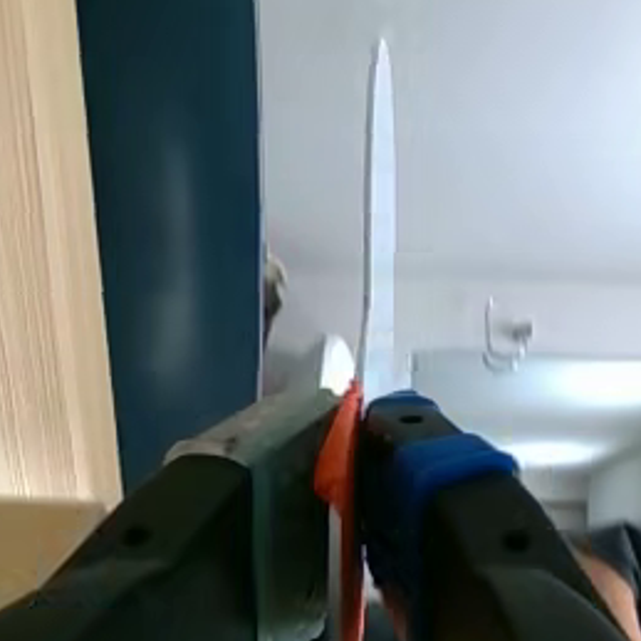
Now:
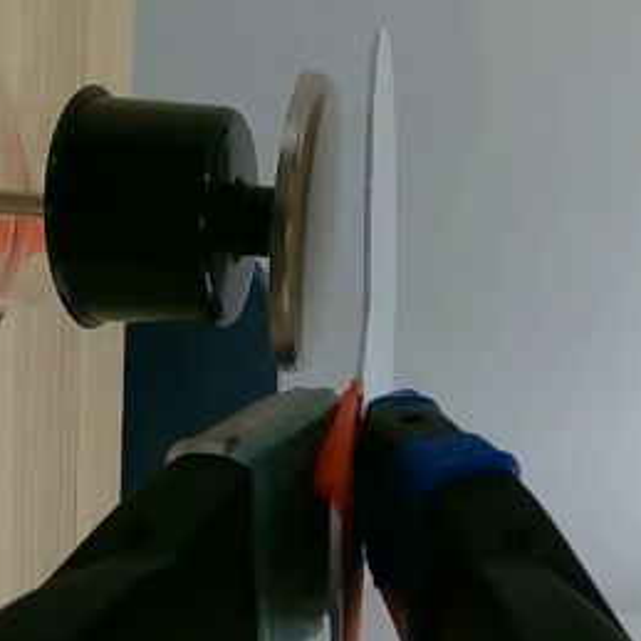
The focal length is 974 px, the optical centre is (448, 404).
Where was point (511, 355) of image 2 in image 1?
[514, 9]
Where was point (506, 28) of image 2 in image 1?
out of view
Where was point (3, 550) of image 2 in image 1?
out of view
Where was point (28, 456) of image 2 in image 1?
out of view
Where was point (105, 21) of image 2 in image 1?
out of view
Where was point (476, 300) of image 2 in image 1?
out of view
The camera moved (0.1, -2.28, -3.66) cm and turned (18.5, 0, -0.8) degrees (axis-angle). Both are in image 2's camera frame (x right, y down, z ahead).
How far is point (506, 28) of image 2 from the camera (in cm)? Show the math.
In image 1: out of view, so can't triangulate
Estimated depth ≈ 118.2 cm
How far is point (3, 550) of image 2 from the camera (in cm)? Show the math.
In image 1: out of view, so can't triangulate
Estimated depth ≈ 40.6 cm
